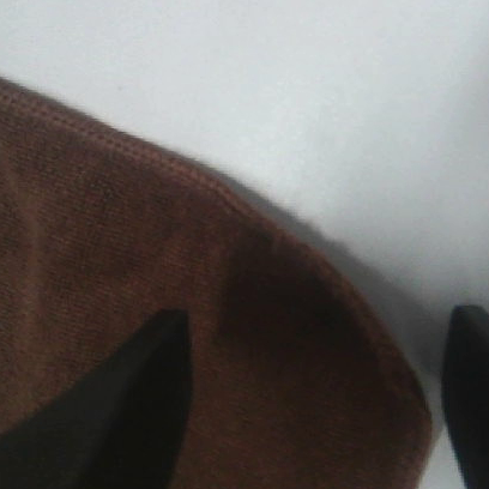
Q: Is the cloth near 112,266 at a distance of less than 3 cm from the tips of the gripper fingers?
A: no
